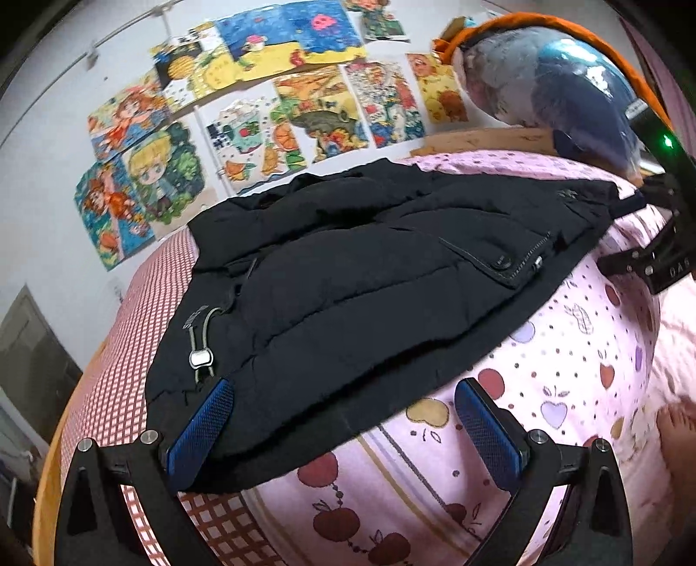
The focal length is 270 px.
Query: Is it the case that pixel [159, 138] is closer to the camera than pixel [503, 234]?
Result: nope
Query: Is pixel [185, 399] nearer to the point the photo was taken from than pixel [504, 264]?
Result: yep
Query: Which one is more distant from the lens: pixel [547, 461] or pixel [206, 154]?
Result: My answer is pixel [206, 154].
